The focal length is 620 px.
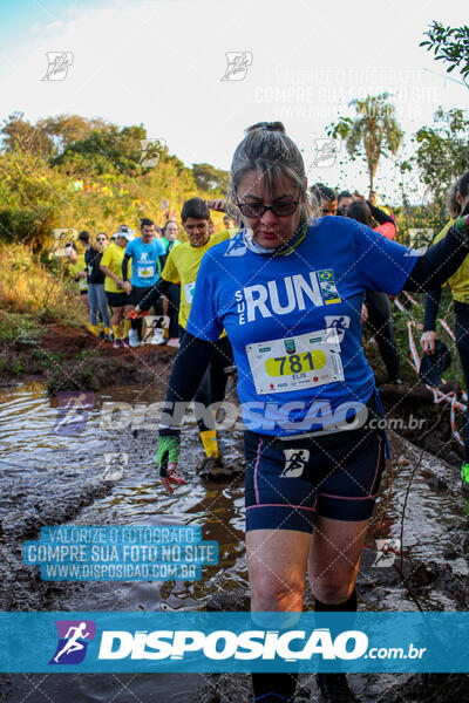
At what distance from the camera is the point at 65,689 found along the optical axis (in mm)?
2445

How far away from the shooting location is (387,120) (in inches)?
387

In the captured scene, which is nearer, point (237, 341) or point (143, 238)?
point (237, 341)

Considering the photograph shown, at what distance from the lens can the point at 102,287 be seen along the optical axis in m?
12.8

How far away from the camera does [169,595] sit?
3.15m

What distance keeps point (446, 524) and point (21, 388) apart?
708 centimetres

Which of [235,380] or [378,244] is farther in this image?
[235,380]

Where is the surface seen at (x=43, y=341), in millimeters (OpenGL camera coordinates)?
(-3737, 195, -12141)

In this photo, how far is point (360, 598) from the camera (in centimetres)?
299

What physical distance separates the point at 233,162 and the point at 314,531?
1.28 meters

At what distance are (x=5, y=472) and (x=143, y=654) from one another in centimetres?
277

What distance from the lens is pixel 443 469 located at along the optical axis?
483 centimetres

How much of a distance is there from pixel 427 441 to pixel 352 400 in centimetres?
410

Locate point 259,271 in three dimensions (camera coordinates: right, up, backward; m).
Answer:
(0.09, 0.27, -2.11)

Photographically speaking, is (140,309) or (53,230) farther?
(53,230)

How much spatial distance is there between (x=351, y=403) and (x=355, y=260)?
0.48 m

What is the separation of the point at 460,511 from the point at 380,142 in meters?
6.07

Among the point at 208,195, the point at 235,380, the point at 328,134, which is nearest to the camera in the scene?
the point at 328,134

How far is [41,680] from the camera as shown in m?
2.50

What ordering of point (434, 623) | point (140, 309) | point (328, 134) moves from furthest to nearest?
point (140, 309), point (328, 134), point (434, 623)

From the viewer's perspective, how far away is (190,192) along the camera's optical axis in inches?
1170

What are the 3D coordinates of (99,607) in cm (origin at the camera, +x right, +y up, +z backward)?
(-66, -125, -302)

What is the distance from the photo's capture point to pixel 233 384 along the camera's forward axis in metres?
8.95
